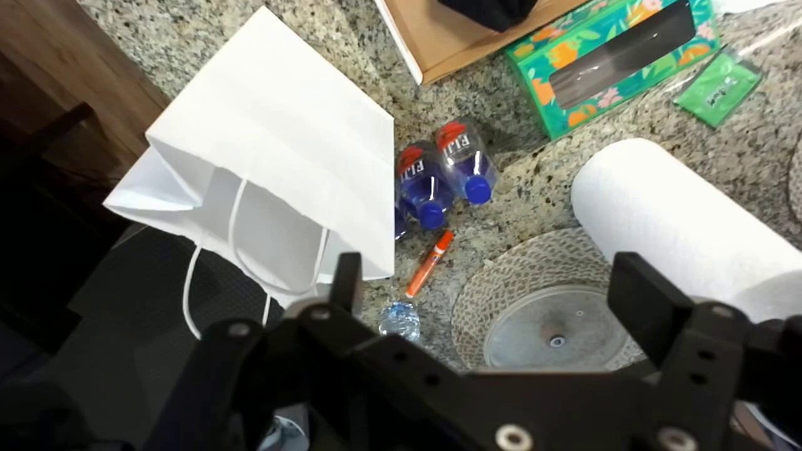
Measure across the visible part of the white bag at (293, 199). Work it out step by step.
Real size: about 22.3 cm
Edges: (176, 98), (382, 277)
Size in the image = sqrt((382 - 176)^2 + (277 - 98)^2) = 273 px
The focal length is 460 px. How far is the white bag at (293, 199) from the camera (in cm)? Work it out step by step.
Depth = focal length * real size / size in the image = 460 * 22.3 / 273 = 37.6 cm
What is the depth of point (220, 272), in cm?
192.7
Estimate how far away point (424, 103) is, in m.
0.679
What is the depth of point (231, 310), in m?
2.055
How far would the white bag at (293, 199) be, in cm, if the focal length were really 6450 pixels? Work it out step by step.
Depth = focal length * real size / size in the image = 6450 * 22.3 / 273 = 526.9 cm
